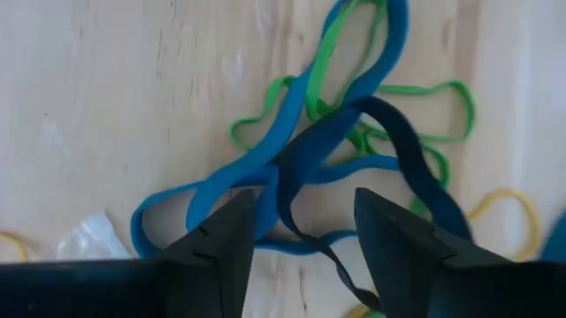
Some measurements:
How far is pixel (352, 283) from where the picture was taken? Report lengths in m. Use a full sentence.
Pixel (352, 283) lies at roughly 0.154 metres from the camera.
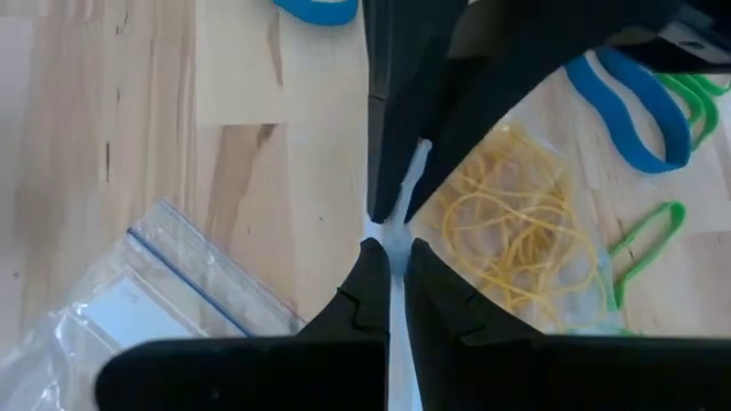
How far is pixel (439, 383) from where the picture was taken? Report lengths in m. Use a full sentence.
Pixel (439, 383) lies at roughly 0.072 metres from the camera.
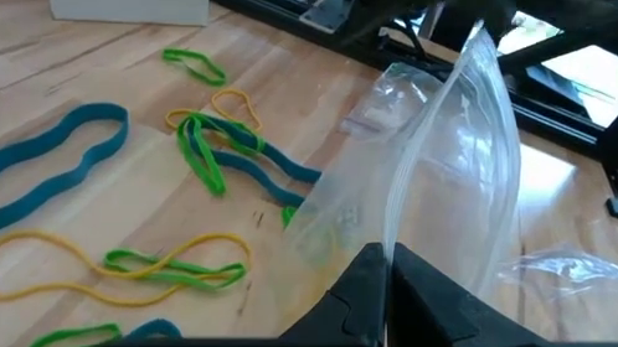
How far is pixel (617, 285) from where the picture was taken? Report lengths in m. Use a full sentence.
Pixel (617, 285) lies at roughly 0.311 metres from the camera.
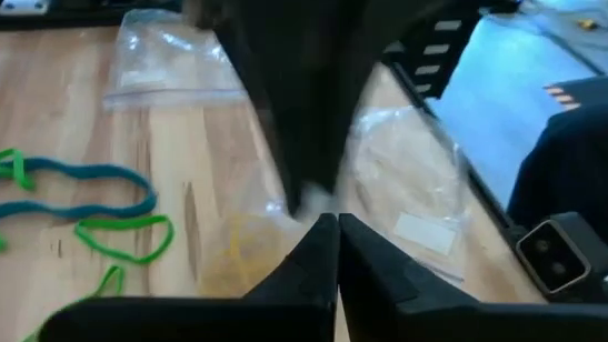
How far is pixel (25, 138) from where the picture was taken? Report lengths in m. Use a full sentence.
Pixel (25, 138) lies at roughly 0.329 metres from the camera.
